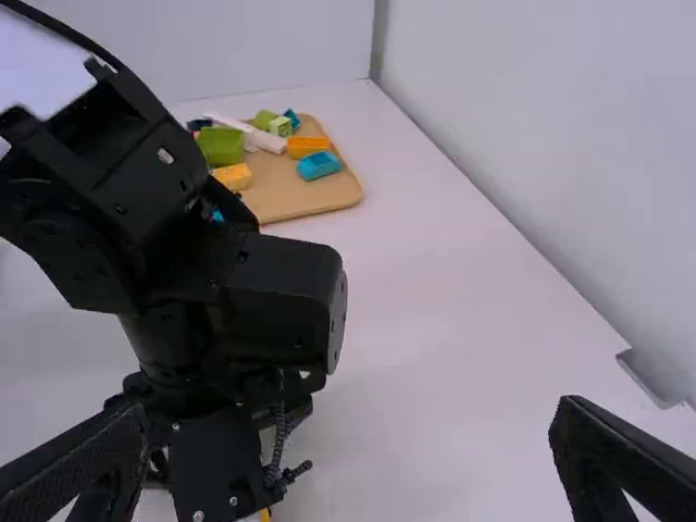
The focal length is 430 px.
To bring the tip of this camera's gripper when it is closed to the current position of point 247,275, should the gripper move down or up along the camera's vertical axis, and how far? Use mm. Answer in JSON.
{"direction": "up", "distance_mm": 30}

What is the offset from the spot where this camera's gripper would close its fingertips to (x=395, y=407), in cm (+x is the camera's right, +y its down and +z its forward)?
(4.3, 9.8, 30.7)

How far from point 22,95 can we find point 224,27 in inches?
27.75

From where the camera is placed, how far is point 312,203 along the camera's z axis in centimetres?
60.1

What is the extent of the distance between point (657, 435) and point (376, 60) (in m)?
0.82

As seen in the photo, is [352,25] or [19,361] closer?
[19,361]

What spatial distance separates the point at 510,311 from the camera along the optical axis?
1.614 ft

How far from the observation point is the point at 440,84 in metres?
0.73

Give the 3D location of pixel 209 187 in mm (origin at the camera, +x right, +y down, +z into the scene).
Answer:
(-75, -42, 229)

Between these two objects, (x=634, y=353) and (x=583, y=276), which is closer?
(x=634, y=353)

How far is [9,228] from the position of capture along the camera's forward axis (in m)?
0.17

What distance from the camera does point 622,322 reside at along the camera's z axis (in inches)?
19.70

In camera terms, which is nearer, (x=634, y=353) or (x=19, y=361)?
(x=19, y=361)

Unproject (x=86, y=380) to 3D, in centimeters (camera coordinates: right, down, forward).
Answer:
(-24.9, 10.8, 40.1)

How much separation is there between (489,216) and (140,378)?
492 millimetres

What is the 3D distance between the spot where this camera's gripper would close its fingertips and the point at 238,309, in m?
0.12

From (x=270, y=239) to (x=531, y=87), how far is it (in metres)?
0.49

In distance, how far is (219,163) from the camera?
61.5cm

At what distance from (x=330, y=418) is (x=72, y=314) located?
296 mm

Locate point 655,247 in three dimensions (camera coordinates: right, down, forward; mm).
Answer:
(322, -20, 444)

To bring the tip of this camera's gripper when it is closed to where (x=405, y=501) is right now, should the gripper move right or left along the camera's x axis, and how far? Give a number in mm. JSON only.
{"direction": "right", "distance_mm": 45}

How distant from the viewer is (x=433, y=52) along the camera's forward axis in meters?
0.73

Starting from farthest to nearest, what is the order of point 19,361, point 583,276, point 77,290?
point 583,276 → point 19,361 → point 77,290

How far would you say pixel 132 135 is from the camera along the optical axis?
0.18 m

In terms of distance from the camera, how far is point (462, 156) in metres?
0.72

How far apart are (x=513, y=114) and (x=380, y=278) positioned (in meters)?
0.31

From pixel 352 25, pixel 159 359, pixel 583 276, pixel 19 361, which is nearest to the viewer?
pixel 159 359
